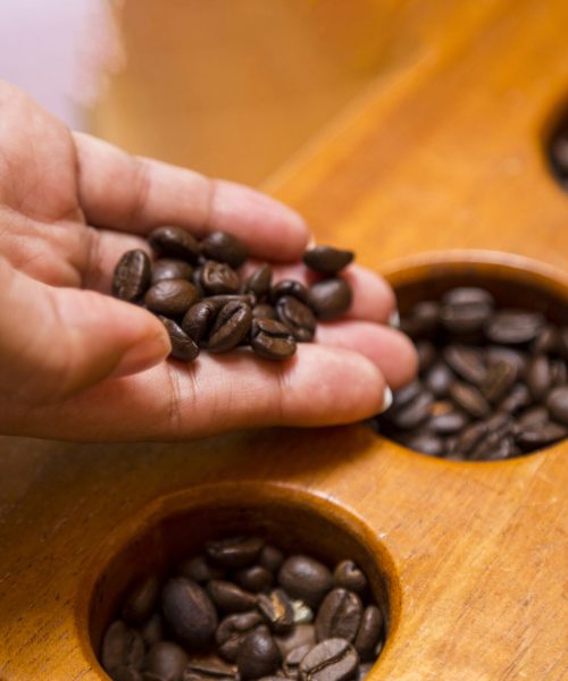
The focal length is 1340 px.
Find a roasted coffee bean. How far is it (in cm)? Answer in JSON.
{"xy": [189, 612], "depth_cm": 24.5}
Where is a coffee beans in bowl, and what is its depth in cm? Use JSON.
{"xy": [247, 618], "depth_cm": 24.6}
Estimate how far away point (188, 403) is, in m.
0.241
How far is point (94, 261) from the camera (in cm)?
26.6
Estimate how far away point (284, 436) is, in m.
0.262
